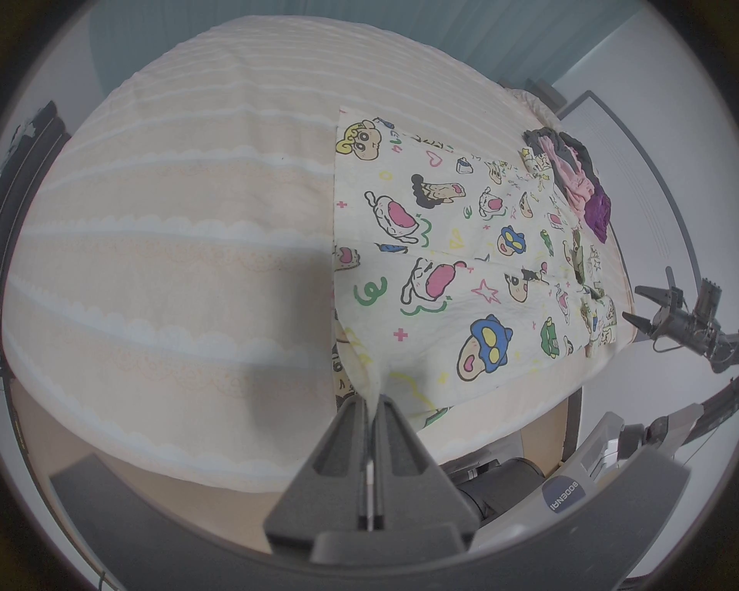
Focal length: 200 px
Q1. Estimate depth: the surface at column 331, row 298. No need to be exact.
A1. 13 cm

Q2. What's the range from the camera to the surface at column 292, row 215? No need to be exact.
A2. 13 cm

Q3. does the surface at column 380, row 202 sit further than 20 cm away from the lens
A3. No

